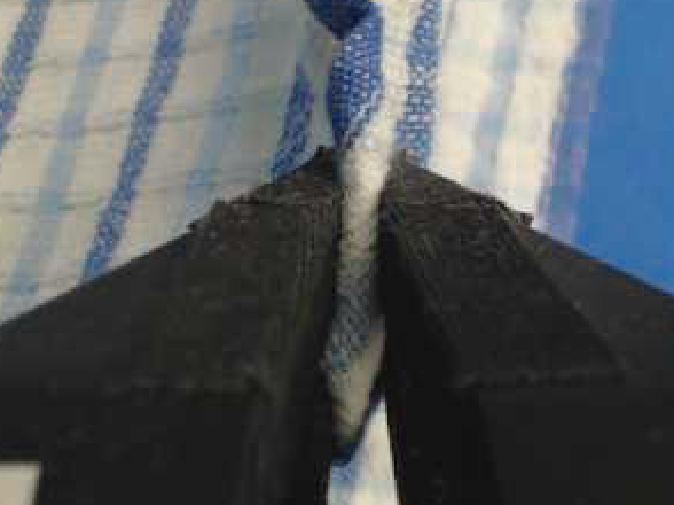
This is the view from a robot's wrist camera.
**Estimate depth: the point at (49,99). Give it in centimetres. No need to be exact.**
About 25 centimetres

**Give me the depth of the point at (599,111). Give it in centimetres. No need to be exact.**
About 26 centimetres

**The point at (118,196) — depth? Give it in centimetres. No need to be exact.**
About 24 centimetres

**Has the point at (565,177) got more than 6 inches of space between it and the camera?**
Yep

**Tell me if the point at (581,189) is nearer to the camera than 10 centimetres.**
Nope

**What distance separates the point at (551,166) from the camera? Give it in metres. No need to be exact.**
About 0.25 metres

